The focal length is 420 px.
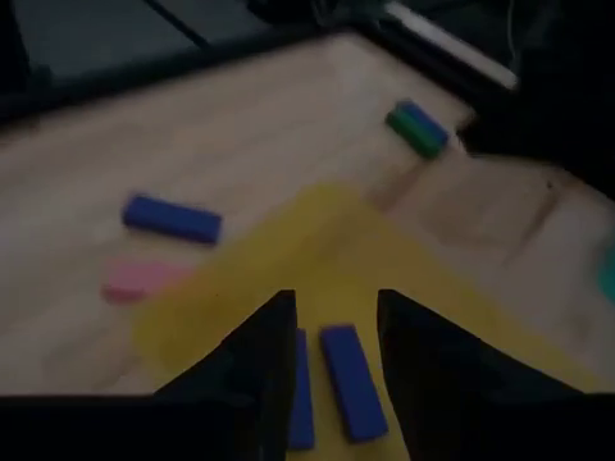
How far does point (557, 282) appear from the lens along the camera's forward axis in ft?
1.372

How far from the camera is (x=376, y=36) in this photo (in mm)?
659

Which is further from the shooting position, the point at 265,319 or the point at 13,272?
the point at 13,272

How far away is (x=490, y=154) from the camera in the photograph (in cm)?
31.3

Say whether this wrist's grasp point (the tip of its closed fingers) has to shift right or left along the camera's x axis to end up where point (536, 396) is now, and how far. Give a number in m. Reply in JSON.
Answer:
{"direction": "right", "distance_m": 0.021}

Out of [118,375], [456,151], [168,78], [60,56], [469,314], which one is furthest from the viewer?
[60,56]

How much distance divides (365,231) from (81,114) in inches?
11.73

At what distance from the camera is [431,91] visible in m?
0.608

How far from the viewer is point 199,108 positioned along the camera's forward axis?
0.450 metres

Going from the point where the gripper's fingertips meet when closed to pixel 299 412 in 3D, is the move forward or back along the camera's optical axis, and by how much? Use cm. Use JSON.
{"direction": "forward", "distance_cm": 14.7}

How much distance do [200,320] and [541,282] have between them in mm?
330

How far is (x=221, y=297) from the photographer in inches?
12.12

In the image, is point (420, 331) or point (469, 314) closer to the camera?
point (420, 331)

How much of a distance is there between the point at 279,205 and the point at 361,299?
0.379ft

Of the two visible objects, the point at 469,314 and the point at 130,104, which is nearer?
the point at 469,314

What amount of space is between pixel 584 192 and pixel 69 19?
236.3 centimetres

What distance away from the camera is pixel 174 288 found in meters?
0.302

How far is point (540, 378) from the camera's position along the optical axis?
62 millimetres

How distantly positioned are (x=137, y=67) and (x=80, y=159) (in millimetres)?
141

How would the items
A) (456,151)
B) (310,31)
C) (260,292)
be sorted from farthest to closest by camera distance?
(310,31) → (456,151) → (260,292)

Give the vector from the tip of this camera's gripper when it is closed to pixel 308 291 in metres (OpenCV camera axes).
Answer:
(-0.007, 0.029, 0.224)

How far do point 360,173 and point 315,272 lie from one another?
0.147m

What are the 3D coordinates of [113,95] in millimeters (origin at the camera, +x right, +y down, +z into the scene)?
(-202, -140, 425)

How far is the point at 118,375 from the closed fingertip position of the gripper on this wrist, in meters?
0.209

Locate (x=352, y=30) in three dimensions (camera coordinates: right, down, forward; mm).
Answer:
(73, -322, 669)

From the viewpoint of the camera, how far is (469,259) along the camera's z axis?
40.7 centimetres

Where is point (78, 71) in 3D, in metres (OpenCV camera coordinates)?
(-1.009, -0.704, 1.799)
